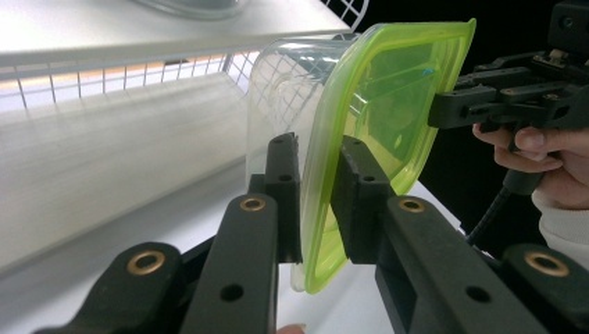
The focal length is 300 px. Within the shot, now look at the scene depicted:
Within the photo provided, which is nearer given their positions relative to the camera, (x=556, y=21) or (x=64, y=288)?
(x=556, y=21)

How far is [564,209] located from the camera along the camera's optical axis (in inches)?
10.17

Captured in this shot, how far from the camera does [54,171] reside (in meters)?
0.290

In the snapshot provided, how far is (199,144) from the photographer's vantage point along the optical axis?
15.22 inches

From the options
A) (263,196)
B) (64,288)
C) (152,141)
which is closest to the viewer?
(263,196)

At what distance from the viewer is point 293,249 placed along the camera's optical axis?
8.7 cm

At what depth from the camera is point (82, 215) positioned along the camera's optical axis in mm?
279

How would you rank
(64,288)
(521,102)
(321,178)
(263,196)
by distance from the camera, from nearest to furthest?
(263,196) < (321,178) < (521,102) < (64,288)

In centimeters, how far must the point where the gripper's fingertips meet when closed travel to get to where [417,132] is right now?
13.2

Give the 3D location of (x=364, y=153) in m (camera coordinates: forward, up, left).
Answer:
(0.099, 0.004, -0.023)

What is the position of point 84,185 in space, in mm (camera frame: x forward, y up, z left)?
(295, -18, 208)

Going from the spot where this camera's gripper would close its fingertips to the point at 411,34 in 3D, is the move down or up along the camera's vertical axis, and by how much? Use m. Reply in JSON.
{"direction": "up", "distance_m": 0.053}

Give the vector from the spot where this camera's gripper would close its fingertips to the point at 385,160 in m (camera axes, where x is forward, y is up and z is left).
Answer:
(0.099, 0.000, -0.057)

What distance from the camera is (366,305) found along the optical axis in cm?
37.2

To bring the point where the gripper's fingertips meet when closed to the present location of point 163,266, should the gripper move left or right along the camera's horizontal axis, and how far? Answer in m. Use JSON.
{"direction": "left", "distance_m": 0.030}

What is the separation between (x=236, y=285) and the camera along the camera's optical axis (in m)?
0.053

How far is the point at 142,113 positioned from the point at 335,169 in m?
0.347

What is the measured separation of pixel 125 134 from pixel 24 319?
0.195 meters

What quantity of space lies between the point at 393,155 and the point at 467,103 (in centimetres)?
5.5

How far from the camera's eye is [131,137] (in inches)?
13.74

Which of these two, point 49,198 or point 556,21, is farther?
point 49,198

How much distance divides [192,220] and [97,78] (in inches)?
8.62

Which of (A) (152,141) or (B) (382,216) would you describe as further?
(A) (152,141)

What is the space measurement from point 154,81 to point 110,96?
6.6 centimetres

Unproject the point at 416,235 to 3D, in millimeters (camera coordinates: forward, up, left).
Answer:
(66, -15, -27)

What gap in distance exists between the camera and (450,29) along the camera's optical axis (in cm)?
16.2

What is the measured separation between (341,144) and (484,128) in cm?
19.2
